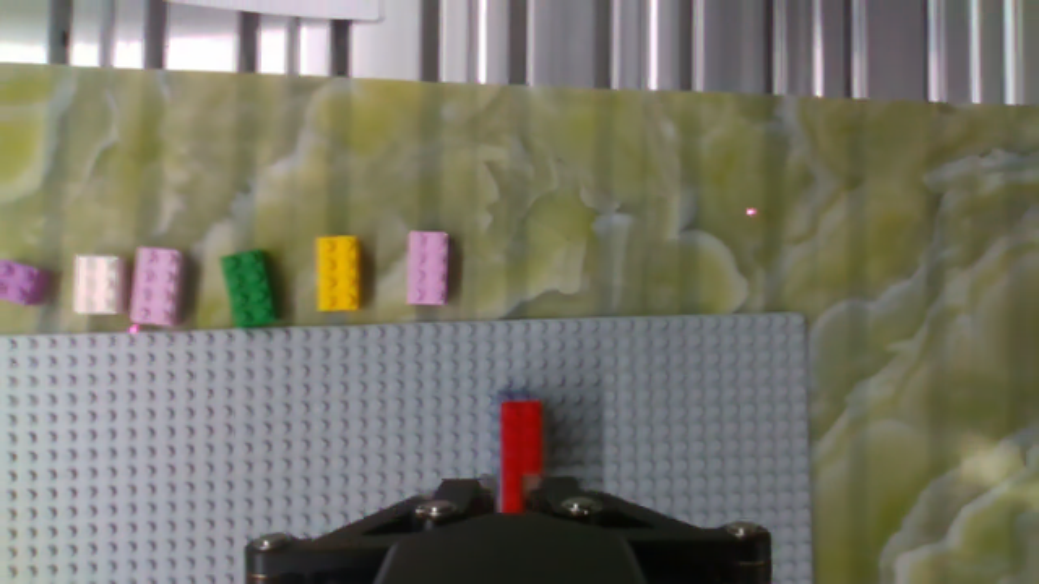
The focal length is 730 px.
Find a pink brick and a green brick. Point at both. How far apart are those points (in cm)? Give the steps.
Pink brick: at (426, 266), depth ~ 31.7 cm
Green brick: at (252, 287), depth ~ 30.9 cm
Gap across the image ~ 7.2 cm
Depth gap = 31.7 - 30.9 = 0.8 cm
Total distance = sqrt(gap across the image**2 + depth gap**2) = sqrt(7.2**2 + 0.8**2) = 7.2 cm
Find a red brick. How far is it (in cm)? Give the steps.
Position in the image: (520, 451)
Opposite edges: (499, 455), (543, 456)
Size in pixels = sqrt((543 - 499)**2 + (456 - 455)**2) = 44 px
Real size ~ 1.7 cm
Distance = focal length * real size / size in pixels = 730 * 1.7 / 44 = 28.2 cm
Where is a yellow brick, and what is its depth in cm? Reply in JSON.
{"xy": [338, 271], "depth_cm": 31.3}
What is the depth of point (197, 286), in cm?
31.7
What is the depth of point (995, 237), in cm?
34.8
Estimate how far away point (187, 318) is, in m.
0.316
